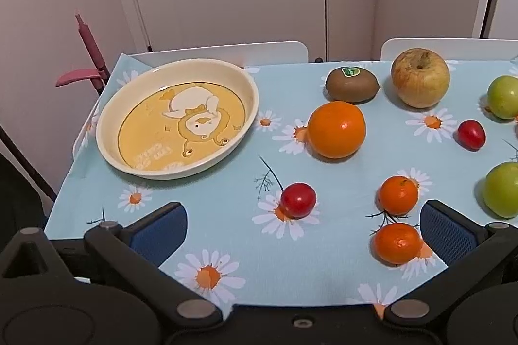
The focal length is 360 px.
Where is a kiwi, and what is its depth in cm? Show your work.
Position in the image: (352, 85)
Endpoints: (326, 80), (378, 89)
Apparent size = sqrt((378 - 326)**2 + (89 - 80)**2) = 53 px
True size ~ 6.6 cm
Depth = focal length * true size / apparent size = 360 * 6.6 / 53 = 44.8 cm
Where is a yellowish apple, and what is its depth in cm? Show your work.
Position in the image: (420, 77)
Endpoints: (420, 48), (420, 109)
Apparent size = 109 - 48 = 61 px
True size ~ 7.4 cm
Depth = focal length * true size / apparent size = 360 * 7.4 / 61 = 43.7 cm
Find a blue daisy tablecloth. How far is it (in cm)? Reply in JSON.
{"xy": [337, 272], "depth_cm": 28.8}
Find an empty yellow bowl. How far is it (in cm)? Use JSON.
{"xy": [177, 124], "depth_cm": 42.2}
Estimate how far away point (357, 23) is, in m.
1.416
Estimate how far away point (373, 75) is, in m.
0.447
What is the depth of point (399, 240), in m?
0.276
